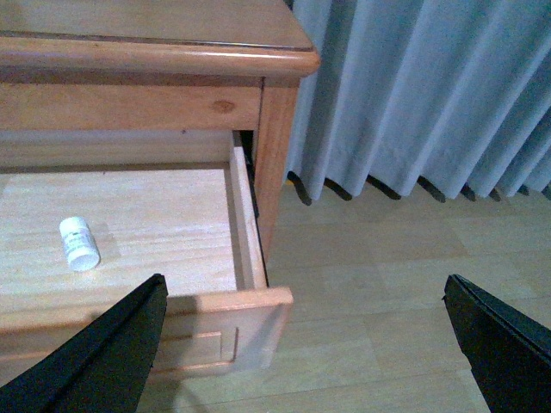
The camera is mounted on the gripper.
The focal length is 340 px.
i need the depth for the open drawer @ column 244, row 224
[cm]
33.7
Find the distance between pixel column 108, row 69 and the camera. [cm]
30.7
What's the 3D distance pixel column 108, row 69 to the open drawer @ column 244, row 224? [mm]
189
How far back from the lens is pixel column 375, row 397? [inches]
23.9
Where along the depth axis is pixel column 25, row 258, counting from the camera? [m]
0.361
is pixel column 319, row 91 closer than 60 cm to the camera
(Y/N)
N
